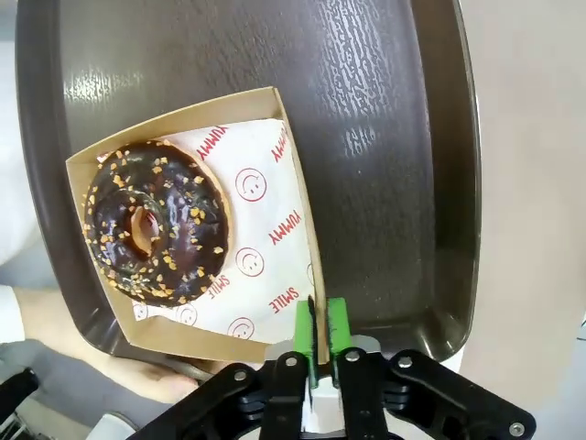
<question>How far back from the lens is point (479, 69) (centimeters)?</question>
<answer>I'd estimate 31.8 centimeters.</answer>
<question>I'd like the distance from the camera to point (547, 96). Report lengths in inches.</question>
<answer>Looks like 12.1 inches.</answer>
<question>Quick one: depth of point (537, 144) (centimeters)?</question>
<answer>33.0 centimeters.</answer>
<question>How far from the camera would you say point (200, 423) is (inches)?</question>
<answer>The camera is 3.1 inches from point (200, 423).</answer>
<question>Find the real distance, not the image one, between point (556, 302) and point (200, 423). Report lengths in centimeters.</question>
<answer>I'd say 53.8 centimeters.</answer>
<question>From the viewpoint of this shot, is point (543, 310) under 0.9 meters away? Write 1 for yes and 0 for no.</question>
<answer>1</answer>
